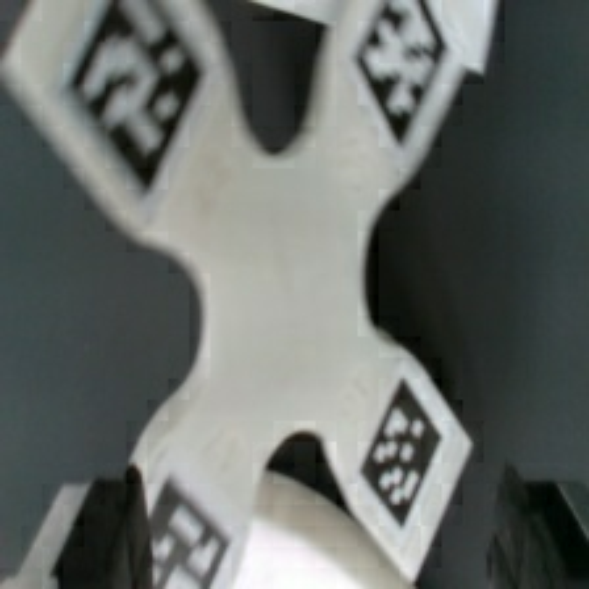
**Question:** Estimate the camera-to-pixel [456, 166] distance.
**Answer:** roughly 13.1 centimeters

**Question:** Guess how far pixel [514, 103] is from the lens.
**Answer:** roughly 12.5 centimeters

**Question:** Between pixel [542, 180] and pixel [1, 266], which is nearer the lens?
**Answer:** pixel [542, 180]

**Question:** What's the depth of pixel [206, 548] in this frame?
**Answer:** roughly 10.5 centimeters

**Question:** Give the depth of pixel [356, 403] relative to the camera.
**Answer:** roughly 11.5 centimeters

